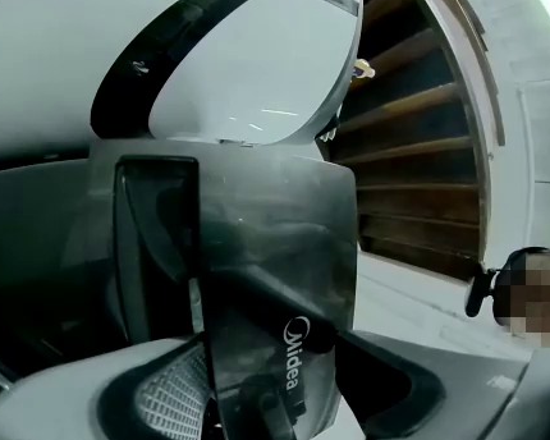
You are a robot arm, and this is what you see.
<question>i need the depth for point [445, 261]
[centimeters]</question>
<answer>roughly 124.7 cm</answer>
<question>Tell me whether point [212, 72] is closer to the camera than point [352, 337]. (Y/N)</question>
<answer>N</answer>
<question>What is the distance between the camera and point [267, 255]? [centimeters]</question>
<answer>roughly 8.9 cm</answer>
<question>Seen from the camera, which is farther off, point [182, 82] or point [349, 106]?</question>
<answer>point [349, 106]</answer>
<question>Distance of point [429, 292] from the lens? [centimeters]</question>
<answer>roughly 124.1 cm</answer>
<question>How far is point [445, 261] away from point [349, 106]? [centimeters]</question>
<answer>roughly 142.0 cm</answer>
